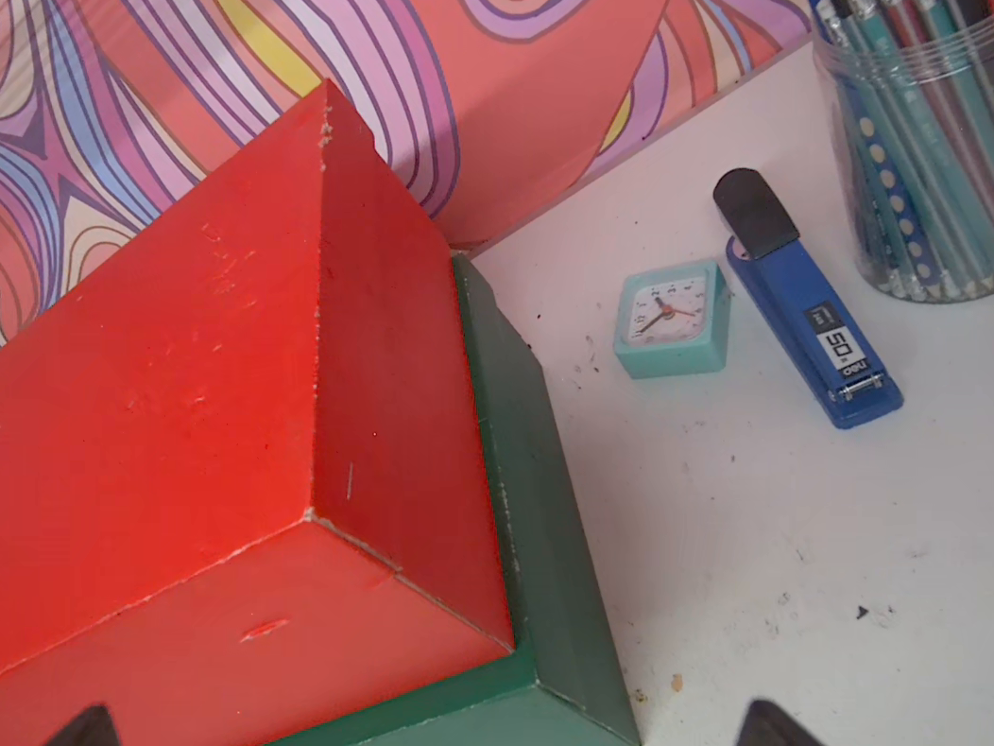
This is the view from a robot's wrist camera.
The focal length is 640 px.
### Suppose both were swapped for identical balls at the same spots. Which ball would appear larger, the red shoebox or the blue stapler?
The red shoebox

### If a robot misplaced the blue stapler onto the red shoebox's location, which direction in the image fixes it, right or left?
Right

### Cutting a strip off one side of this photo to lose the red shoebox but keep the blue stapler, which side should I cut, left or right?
Left

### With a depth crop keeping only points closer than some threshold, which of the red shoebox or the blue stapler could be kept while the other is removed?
The red shoebox

